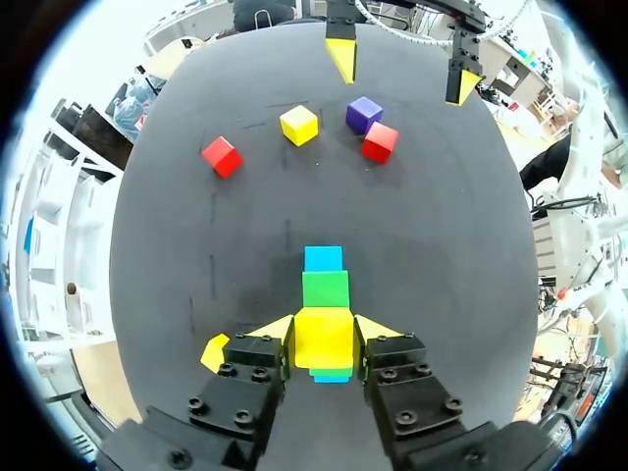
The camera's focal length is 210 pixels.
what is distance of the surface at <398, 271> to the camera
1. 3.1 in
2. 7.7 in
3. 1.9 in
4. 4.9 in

2. 7.7 in

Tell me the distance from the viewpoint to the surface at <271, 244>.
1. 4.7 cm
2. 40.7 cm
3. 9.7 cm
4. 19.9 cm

4. 19.9 cm

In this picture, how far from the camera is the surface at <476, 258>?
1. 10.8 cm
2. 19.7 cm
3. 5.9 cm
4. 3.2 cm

2. 19.7 cm

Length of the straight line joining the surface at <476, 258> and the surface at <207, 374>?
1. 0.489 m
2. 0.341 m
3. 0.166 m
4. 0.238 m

2. 0.341 m

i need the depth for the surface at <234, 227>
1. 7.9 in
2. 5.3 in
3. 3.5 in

1. 7.9 in

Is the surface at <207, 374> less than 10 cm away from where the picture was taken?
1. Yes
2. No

2. No

